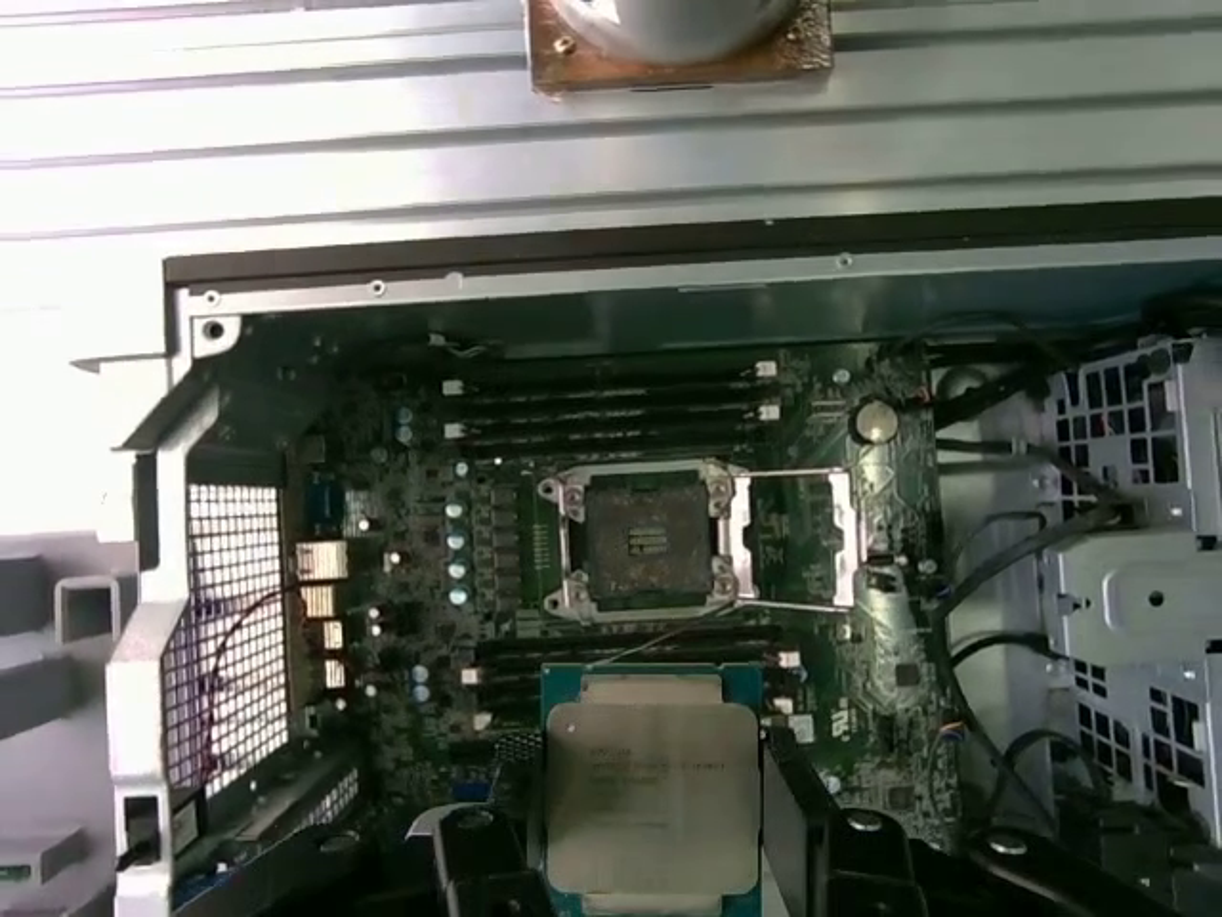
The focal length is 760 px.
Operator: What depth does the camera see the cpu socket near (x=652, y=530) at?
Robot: 36.6 cm
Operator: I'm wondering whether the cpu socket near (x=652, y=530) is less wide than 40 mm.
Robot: no
